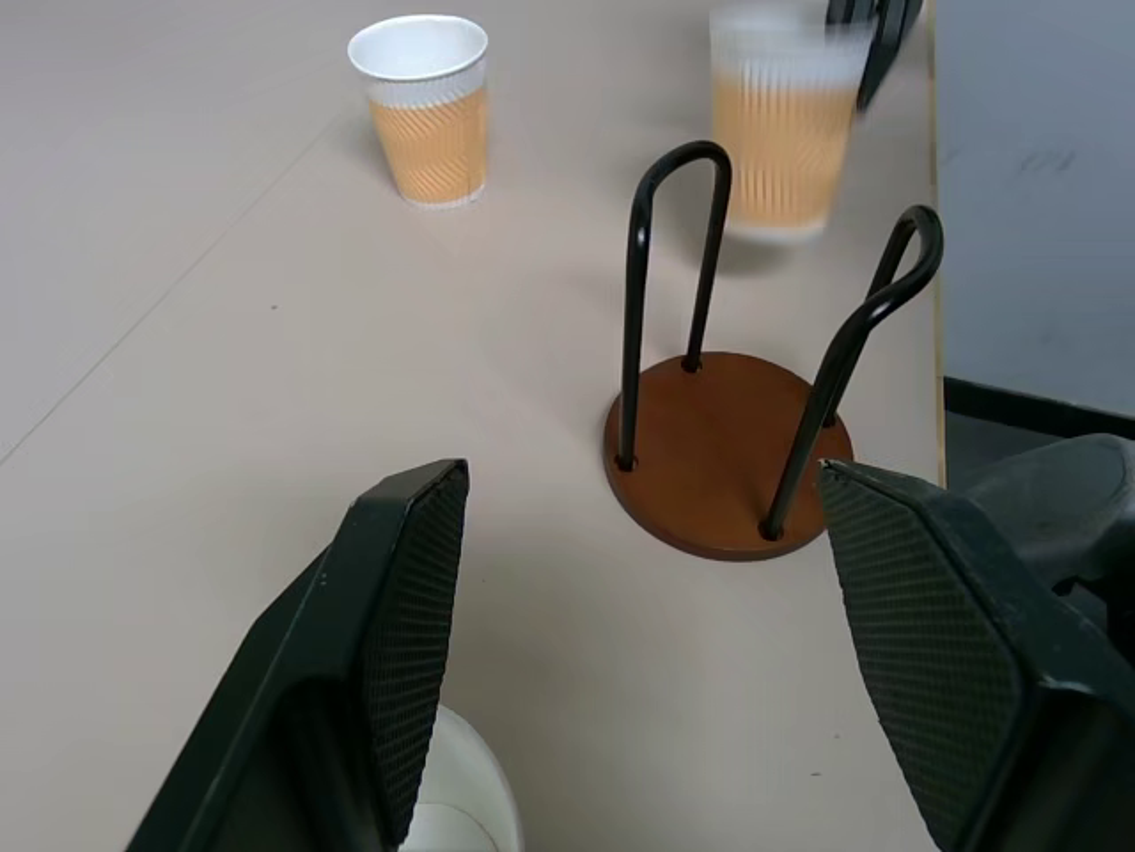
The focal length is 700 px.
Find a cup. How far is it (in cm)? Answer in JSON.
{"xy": [419, 125], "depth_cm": 36.2}
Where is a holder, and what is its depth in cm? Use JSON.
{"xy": [715, 497], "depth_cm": 28.0}
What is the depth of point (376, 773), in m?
0.07
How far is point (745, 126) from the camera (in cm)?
29.8
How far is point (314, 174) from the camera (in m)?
0.44
